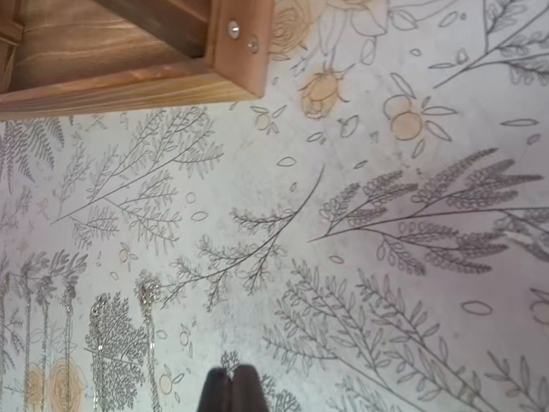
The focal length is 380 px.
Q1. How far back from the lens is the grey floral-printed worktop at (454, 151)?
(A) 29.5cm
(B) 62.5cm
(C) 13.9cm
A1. (C) 13.9cm

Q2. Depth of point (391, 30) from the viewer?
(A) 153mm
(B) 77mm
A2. (A) 153mm

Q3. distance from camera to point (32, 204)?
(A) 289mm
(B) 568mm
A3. (A) 289mm

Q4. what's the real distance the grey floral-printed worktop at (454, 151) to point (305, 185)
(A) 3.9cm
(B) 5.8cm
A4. (B) 5.8cm

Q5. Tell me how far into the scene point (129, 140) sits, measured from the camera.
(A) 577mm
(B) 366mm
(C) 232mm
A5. (C) 232mm

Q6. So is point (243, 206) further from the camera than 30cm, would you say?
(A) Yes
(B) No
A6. (B) No

